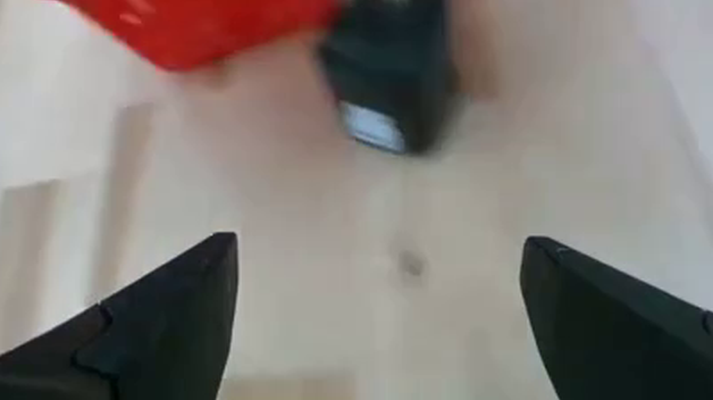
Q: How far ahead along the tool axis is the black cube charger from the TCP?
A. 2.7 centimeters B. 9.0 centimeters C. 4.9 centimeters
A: C. 4.9 centimeters
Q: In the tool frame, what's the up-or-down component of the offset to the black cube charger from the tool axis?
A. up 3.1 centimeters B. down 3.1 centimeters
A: A. up 3.1 centimeters
